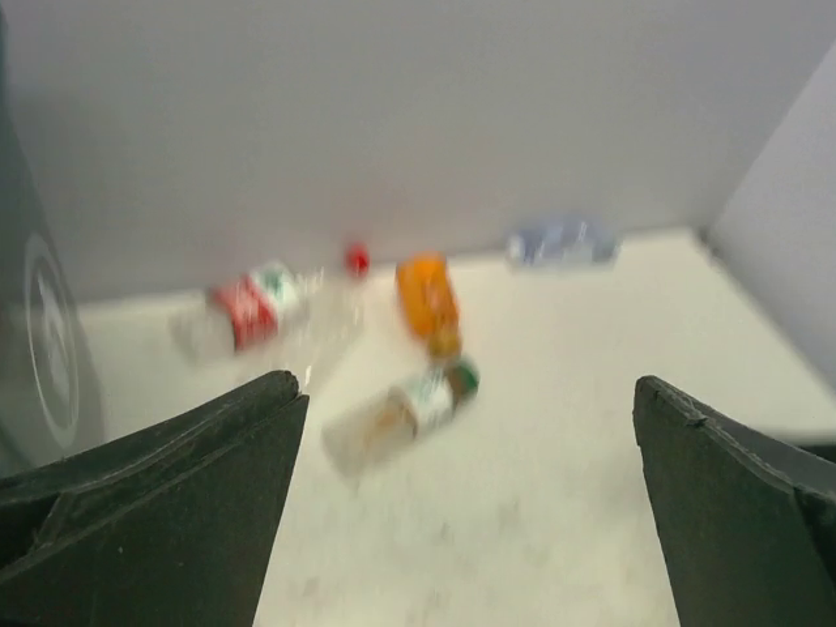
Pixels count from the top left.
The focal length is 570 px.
Which way, and how far, should the hand shift sideways to be centered on the bottle at column 392, row 421, in inches? Use signs: + is right. -> -3.4
Is the bin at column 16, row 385 to your left, gripper-wise? Yes or no? -> yes
What's the depth to the bin, in inches? -> 11.1
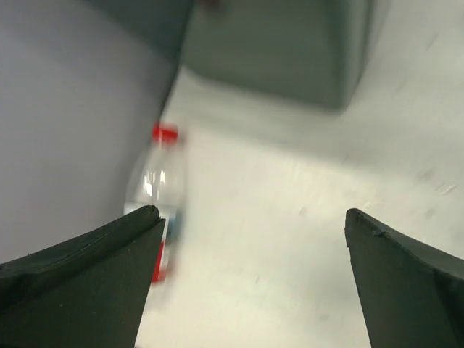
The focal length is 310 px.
Which way, and how far, should the hand shift sideways to be centered on the bottle at column 156, row 188, in inches? Positive means right. -> -5.7
Is the cap to your left, gripper-wise? Yes or no? -> yes
What's the depth to the bottle at column 156, row 188, in inches? -> 17.3
